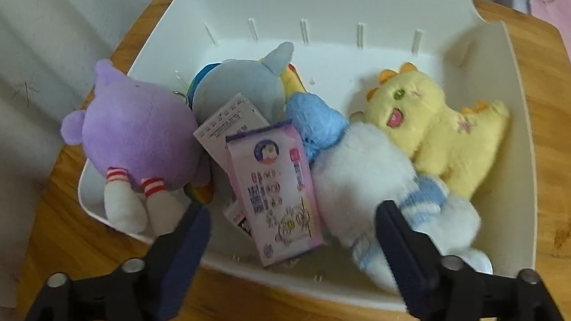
**Question:** If the pink packet at pixel (270,172) and the purple plush at pixel (137,127) got mixed up and traded places, where would the purple plush at pixel (137,127) sit relative to the pink packet at pixel (270,172) afterward, right or left?
**Answer:** right

**Question:** Would a rightward swipe starting at the purple plush at pixel (137,127), as seen by the camera, head toward the yellow plush at pixel (452,145)?
**Answer:** yes

**Question:** Stitching this image onto the left end of a panorama, would the yellow plush at pixel (452,145) sit nearer the stitch line than the far edge?
**Answer:** yes

